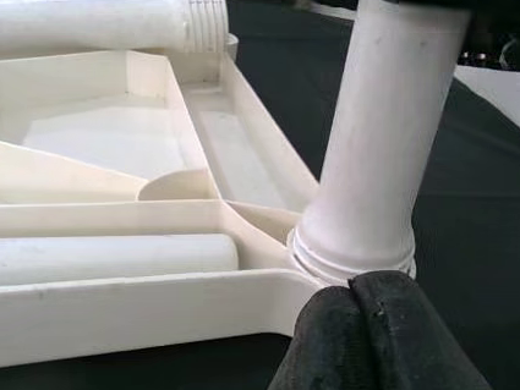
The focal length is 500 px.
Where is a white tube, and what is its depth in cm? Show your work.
Position in the image: (354, 230)
Edges: (347, 278), (406, 5)
Apparent span = √((406 - 347)² + (278 - 5)²) = 279 px
Real span ≈ 9.3 cm
Distance = focal length · real span / apparent span = 500 · 9.3 / 279 = 16.7 cm
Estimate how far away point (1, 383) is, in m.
0.17
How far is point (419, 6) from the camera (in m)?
0.14
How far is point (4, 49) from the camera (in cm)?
31.7
